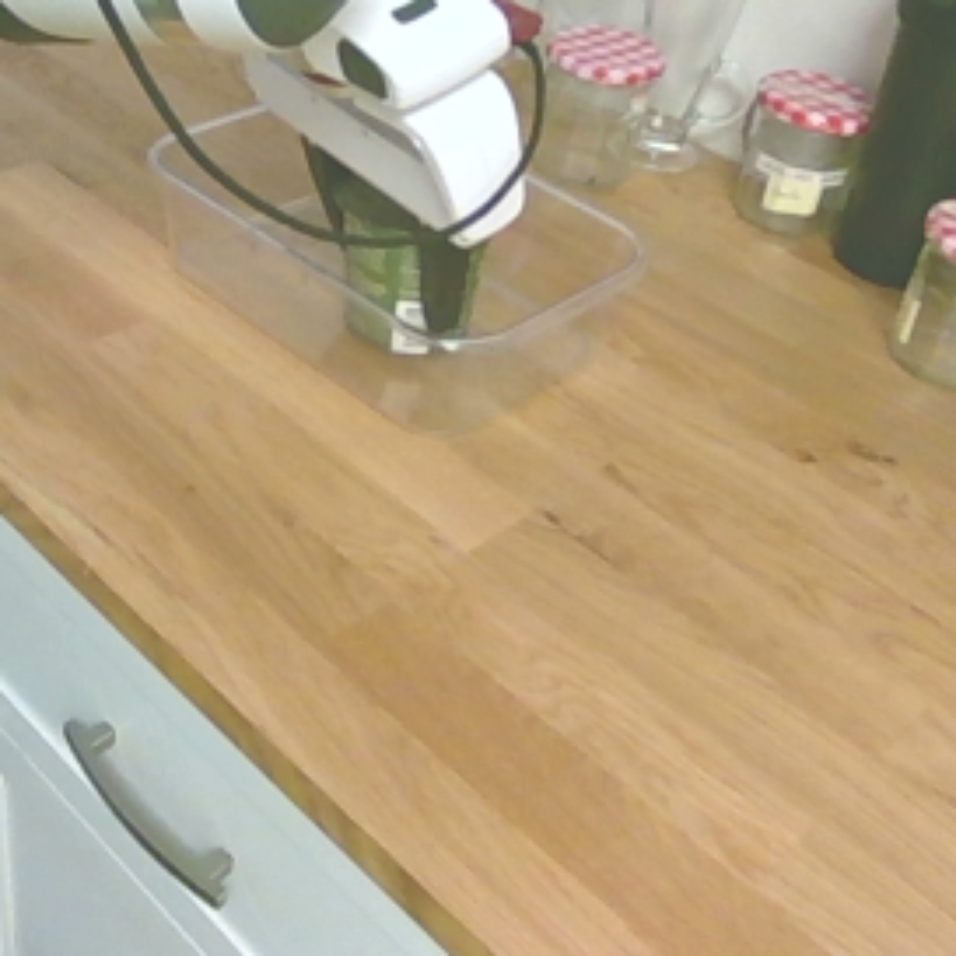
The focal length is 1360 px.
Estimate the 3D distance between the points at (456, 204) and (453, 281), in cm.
10.4
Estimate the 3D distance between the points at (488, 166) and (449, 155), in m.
0.02
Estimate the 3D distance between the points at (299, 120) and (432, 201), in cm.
11.9
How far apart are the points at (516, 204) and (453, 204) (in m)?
0.04
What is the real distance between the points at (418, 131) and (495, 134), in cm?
3.6
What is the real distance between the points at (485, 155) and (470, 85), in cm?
3.1
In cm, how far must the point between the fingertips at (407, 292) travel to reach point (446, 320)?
4.3
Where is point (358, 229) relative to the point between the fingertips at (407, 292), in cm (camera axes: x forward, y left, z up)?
0.3, 2.8, 3.6
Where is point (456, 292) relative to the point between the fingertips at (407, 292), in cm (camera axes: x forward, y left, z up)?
-4.7, -2.3, -0.4
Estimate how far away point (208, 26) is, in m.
0.52
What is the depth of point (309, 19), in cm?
51.9
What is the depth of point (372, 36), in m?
0.59
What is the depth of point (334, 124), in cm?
69.3
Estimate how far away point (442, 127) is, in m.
0.60
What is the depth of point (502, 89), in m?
0.61
